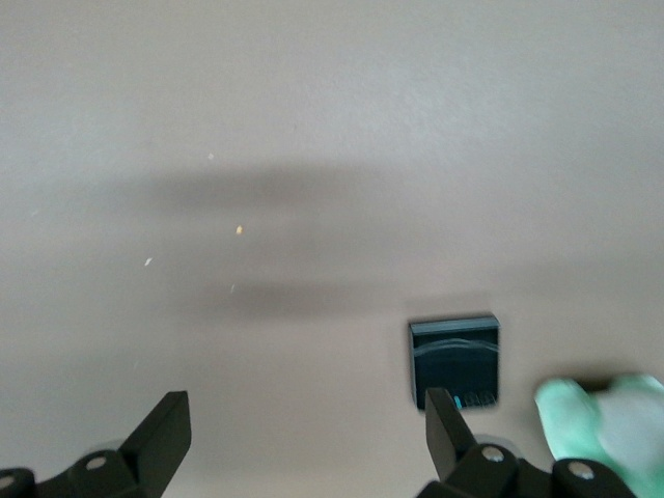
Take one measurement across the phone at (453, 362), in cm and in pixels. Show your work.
Real size ≈ 7.4 cm
Edge pixels: (409, 365), (498, 360)
Size in pixels = √((498 - 409)² + (365 - 360)²) = 89 px
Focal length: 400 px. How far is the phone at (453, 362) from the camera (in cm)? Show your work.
Depth = focal length · real size / size in pixels = 400 · 7.4 / 89 = 33.3 cm
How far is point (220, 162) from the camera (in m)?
0.309
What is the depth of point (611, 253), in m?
0.317
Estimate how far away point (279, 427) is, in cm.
36.6
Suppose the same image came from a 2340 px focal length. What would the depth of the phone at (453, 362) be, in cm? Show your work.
Depth = focal length · real size / size in pixels = 2340 · 7.4 / 89 = 194.6 cm
